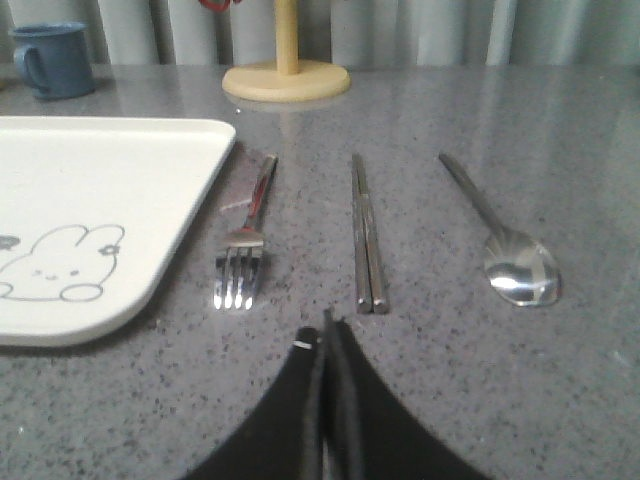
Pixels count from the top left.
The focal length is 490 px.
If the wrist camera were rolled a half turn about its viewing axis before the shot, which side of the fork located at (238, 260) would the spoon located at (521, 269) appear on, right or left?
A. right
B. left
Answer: B. left
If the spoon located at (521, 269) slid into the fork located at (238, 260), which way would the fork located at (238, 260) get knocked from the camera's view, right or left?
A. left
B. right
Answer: A. left
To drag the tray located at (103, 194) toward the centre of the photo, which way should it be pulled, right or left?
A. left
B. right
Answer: B. right
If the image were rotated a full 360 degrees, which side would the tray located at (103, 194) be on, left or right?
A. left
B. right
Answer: A. left
